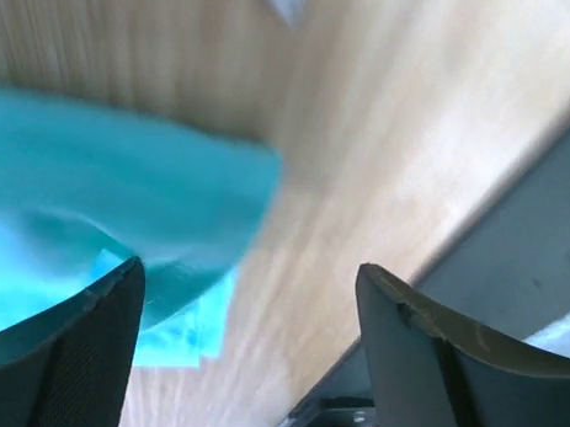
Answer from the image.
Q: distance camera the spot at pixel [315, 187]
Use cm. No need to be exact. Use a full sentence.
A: The spot at pixel [315, 187] lies at roughly 17 centimeters from the camera.
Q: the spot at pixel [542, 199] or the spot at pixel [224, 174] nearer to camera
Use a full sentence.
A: Of the spot at pixel [224, 174] and the spot at pixel [542, 199], the one nearer the lens is the spot at pixel [224, 174].
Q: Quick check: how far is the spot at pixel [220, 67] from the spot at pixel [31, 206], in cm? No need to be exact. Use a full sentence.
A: The direct distance between the spot at pixel [220, 67] and the spot at pixel [31, 206] works out to 6 centimeters.
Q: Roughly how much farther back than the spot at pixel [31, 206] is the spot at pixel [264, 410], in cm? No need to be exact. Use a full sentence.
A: The camera's distance to the spot at pixel [264, 410] is greater than its distance to the spot at pixel [31, 206] by 30 centimeters.
